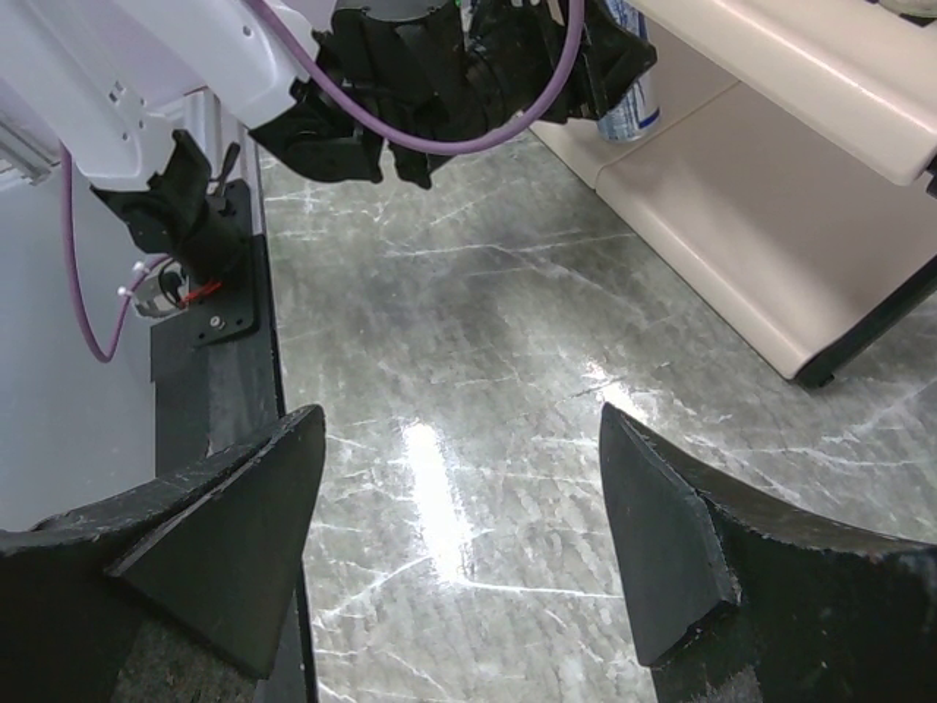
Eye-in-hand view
Relative to my gripper, is the blue-silver can at column 636, row 116 on the left or the right?
=> right
What is the projected distance from the fingertips to the blue-silver can at column 636, row 116 along the approach direction in cm?
=> 35.2 cm
